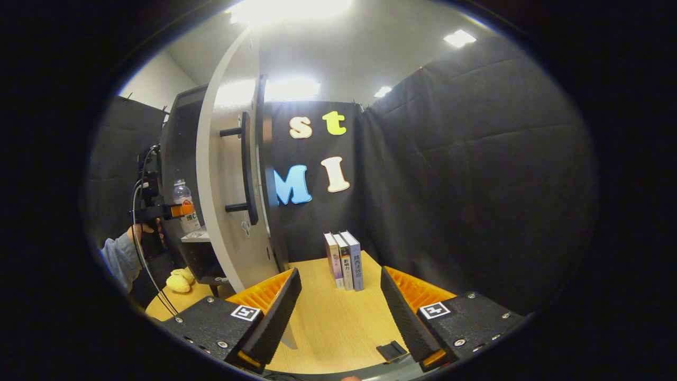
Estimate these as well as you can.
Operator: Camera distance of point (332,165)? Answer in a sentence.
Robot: Point (332,165) is at a depth of 47.6cm.
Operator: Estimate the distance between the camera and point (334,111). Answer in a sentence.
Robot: From the viewpoint of this photo, point (334,111) is 51.4cm away.
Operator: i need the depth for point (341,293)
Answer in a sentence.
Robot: The photo places point (341,293) at a depth of 22.9cm.
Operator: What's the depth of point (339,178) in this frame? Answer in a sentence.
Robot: The distance from the camera to point (339,178) is 47.3cm.
